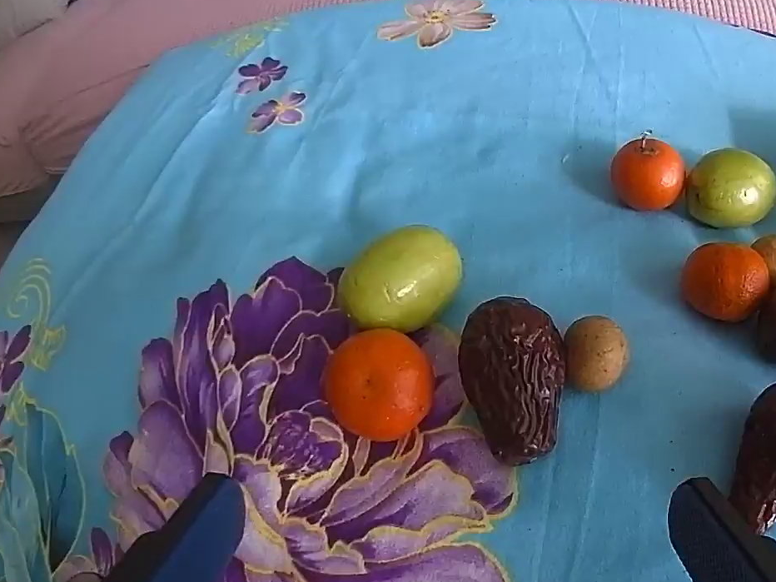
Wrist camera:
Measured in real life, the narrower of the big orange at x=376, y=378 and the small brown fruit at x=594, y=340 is the small brown fruit.
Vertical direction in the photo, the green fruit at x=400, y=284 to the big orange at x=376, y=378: down.
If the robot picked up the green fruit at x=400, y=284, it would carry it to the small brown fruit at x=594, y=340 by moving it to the right in the frame.
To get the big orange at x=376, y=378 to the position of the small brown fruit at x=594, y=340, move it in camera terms 0.072 m to the right, 0.012 m up and 0.004 m forward.
